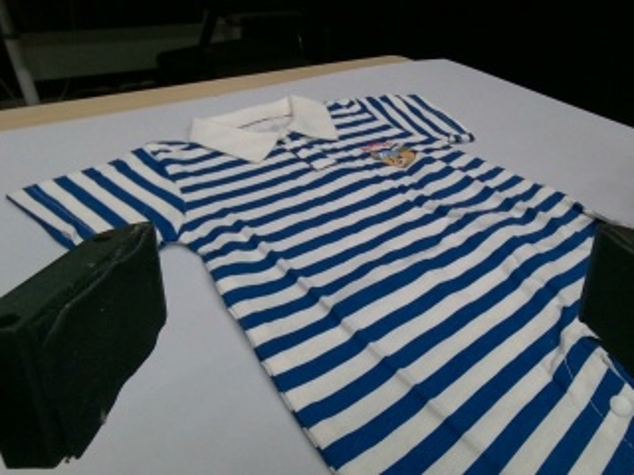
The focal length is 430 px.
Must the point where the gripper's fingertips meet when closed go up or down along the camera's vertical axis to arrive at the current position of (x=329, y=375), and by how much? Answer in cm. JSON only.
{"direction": "down", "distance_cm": 5.7}

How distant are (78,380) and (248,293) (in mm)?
168

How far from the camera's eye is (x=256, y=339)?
20.8 centimetres

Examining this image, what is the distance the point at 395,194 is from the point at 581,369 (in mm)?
171

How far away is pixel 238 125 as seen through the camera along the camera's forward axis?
1.287 feet

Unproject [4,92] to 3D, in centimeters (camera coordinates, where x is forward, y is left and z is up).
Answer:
(149.4, 104.6, 49.0)

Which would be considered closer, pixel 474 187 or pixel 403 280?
pixel 403 280

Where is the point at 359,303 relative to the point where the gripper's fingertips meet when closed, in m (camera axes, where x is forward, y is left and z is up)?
(0.118, -0.006, -0.029)

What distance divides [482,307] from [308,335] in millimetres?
101

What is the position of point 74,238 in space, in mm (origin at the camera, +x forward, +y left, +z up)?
(261, 143, -1)

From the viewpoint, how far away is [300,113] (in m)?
0.41

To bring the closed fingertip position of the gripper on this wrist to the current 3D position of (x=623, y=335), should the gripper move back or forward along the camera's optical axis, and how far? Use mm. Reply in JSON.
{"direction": "back", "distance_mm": 36}

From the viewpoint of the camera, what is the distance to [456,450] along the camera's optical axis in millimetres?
172

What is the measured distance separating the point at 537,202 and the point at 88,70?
1.64 metres

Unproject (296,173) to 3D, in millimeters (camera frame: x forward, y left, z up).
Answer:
(337, 16, 50)

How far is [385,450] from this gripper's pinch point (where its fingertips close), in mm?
100

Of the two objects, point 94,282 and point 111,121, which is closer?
point 94,282

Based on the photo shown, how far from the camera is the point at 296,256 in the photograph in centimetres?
26.1

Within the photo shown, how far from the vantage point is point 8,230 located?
0.27m

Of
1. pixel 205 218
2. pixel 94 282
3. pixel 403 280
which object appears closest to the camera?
pixel 94 282

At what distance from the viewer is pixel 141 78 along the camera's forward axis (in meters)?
1.65

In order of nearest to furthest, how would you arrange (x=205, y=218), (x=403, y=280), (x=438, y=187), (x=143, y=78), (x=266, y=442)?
(x=266, y=442) < (x=403, y=280) < (x=205, y=218) < (x=438, y=187) < (x=143, y=78)

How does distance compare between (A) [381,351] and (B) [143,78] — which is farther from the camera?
(B) [143,78]

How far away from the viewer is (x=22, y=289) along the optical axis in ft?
0.22

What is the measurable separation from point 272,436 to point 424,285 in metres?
0.12

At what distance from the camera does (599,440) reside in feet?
0.58

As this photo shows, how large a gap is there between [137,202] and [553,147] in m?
0.39
